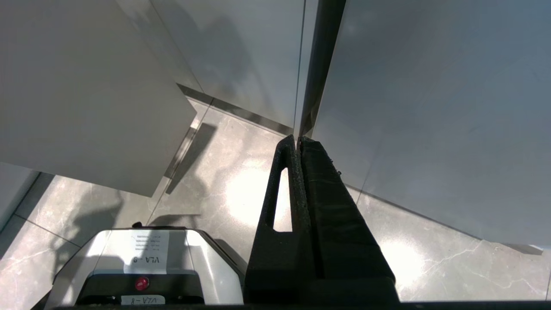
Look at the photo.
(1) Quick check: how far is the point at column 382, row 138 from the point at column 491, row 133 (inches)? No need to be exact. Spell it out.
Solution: six inches
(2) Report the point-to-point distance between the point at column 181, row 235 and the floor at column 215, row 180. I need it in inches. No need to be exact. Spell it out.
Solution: ten inches
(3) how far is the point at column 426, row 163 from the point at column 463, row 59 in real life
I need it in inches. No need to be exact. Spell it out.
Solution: ten inches
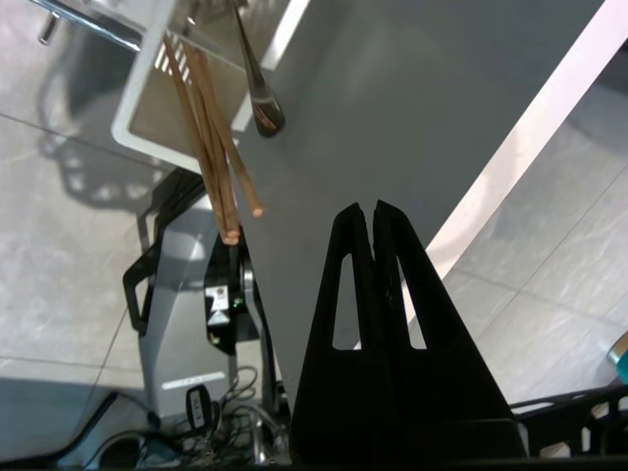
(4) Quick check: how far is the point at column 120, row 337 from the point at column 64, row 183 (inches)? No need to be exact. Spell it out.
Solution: seventeen inches
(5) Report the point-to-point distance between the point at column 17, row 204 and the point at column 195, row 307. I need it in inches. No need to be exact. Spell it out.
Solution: fifteen inches
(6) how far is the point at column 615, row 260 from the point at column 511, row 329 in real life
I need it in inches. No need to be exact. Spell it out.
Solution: eighteen inches
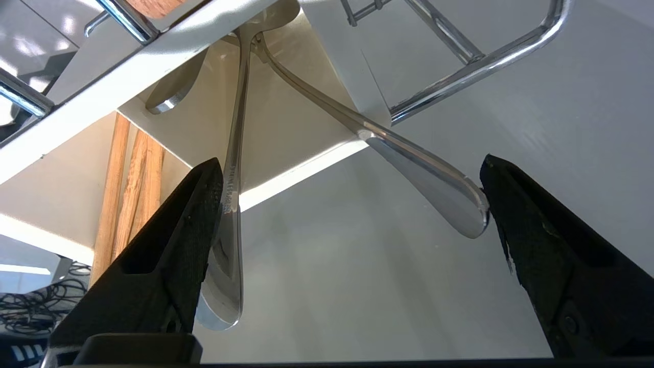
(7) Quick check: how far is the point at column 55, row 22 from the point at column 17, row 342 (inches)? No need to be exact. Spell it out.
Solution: forty-four inches
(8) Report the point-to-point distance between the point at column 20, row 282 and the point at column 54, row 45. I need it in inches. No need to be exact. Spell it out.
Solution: eighteen inches
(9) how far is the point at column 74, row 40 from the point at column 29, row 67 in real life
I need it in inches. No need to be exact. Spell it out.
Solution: four inches
